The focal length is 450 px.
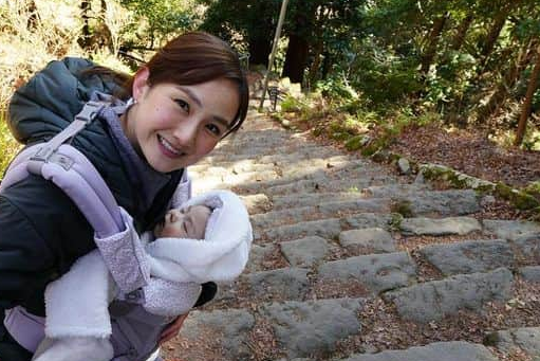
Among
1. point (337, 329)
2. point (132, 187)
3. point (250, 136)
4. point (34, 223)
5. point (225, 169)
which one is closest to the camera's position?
point (34, 223)

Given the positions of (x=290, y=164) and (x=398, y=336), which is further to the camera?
(x=290, y=164)

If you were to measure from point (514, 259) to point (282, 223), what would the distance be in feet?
5.79

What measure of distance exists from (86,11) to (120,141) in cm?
768

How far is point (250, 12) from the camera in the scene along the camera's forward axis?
13104 millimetres

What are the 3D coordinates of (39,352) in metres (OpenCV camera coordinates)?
(-0.69, 0.51, 1.21)

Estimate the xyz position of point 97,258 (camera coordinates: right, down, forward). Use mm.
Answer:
(-480, 217, 1166)

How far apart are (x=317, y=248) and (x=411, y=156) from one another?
11.2 feet

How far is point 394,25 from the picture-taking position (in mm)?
9624

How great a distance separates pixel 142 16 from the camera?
45.0 feet

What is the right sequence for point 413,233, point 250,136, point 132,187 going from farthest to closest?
point 250,136 → point 413,233 → point 132,187

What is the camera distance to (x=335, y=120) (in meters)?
9.00

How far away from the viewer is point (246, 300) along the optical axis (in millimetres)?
3082

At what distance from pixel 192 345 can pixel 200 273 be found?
1.39 metres

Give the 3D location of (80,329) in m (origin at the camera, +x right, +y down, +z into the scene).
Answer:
(-0.51, 0.40, 1.11)

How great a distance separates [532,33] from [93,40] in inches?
283

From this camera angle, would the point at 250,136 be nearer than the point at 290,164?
No

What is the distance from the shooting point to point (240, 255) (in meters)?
1.41

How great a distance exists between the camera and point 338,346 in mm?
2598

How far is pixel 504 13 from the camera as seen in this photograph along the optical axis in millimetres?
8316

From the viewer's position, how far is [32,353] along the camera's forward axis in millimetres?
1304

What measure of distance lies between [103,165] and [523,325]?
258 cm

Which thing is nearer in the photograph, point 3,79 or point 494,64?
point 3,79
